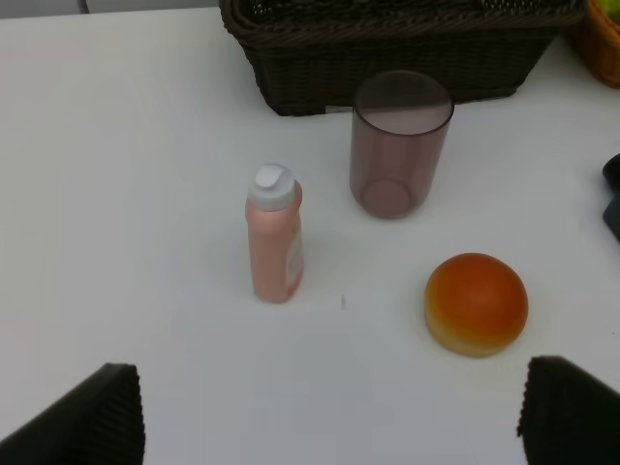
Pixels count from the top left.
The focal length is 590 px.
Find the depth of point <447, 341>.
roughly 0.387 m
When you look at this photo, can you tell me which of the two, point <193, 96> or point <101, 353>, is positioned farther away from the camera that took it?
point <193, 96>
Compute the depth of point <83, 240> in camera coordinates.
roughly 0.445 m
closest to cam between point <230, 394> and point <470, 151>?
point <230, 394>
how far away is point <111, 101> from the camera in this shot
roughly 0.535 m
